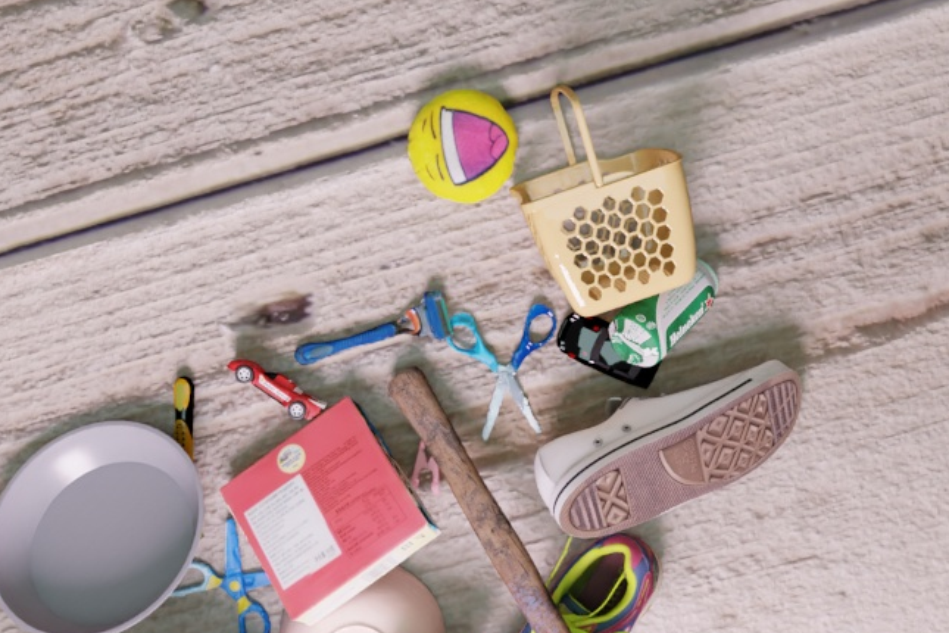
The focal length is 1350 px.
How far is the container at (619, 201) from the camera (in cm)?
106.9
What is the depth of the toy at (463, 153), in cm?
113.7
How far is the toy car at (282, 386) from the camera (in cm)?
117.5
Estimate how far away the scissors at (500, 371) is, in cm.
117.6
